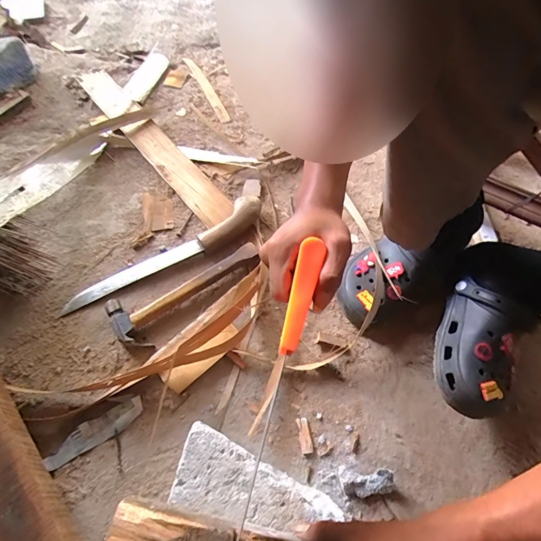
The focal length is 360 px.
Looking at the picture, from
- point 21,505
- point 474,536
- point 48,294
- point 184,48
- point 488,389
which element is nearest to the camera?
point 474,536

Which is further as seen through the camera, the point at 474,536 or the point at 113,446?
the point at 113,446

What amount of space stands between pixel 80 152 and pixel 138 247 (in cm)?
24.7

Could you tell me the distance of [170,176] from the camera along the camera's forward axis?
0.691 metres

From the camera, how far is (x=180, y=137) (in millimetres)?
751

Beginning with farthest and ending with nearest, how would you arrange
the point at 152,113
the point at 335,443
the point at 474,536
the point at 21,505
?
1. the point at 152,113
2. the point at 335,443
3. the point at 21,505
4. the point at 474,536

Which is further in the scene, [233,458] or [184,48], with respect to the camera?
[184,48]

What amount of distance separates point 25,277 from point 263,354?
0.390 meters

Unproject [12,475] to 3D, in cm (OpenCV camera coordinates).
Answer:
(-26.5, 21.1, 36.5)

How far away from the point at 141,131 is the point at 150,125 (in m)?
0.023

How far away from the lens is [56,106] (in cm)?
78.6

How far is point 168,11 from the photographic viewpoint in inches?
44.20

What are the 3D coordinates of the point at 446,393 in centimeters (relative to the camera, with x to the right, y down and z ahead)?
(21.2, 14.9, 43.4)

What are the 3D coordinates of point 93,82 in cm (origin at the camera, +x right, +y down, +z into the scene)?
(-40.1, -42.7, 81.5)

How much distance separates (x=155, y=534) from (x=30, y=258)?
45.8 centimetres

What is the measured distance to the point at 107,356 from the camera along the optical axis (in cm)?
51.2

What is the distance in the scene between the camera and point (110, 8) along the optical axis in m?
1.157

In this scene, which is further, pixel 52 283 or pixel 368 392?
pixel 52 283

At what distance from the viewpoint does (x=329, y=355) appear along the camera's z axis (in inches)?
19.39

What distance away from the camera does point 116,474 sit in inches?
17.20

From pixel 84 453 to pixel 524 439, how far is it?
56.7cm

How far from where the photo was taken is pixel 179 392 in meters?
0.484

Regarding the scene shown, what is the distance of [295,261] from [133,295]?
0.340 m
